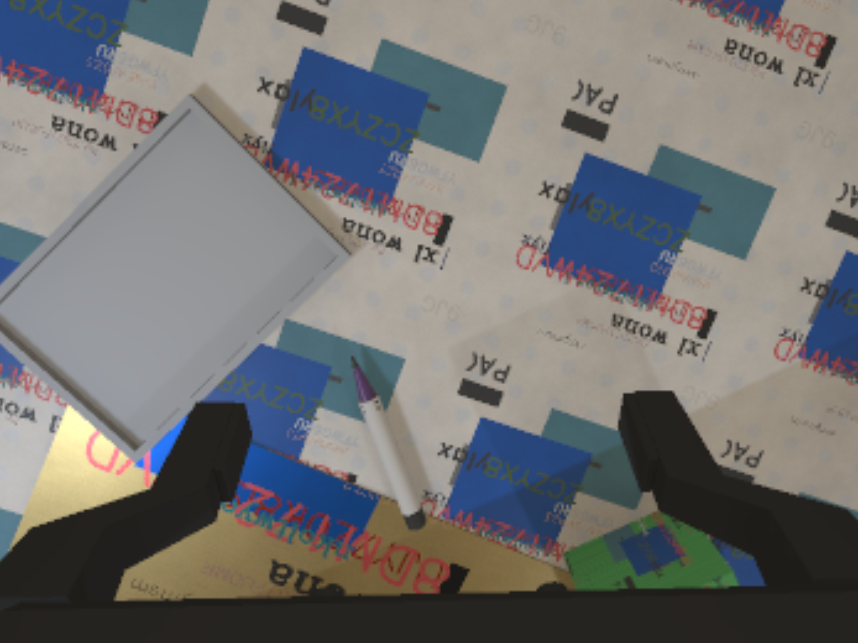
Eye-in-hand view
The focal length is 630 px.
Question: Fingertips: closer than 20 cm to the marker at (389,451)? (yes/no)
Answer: no

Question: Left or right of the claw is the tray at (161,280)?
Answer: Easy: left.

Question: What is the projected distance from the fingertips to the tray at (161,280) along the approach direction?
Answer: Approximately 252 mm.

